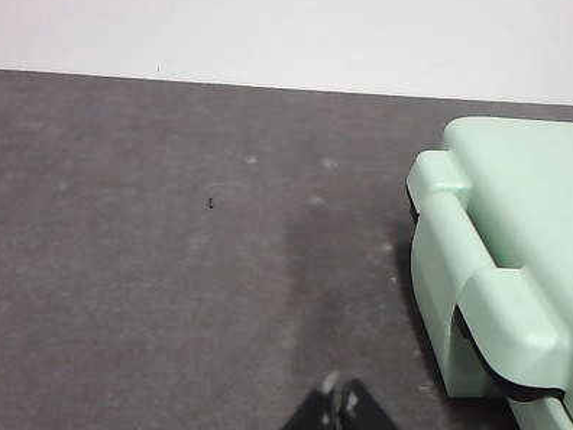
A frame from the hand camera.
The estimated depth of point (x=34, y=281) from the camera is 37.2 centimetres.
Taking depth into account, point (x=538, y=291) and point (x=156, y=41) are 54.3 centimetres apart.
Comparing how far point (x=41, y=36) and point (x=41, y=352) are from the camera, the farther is point (x=41, y=36).
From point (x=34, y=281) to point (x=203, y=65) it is 38.9 centimetres.
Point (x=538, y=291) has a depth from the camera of 24.5 centimetres.
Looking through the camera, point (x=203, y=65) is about 70.5 centimetres away.
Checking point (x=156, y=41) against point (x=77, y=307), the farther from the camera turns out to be point (x=156, y=41).
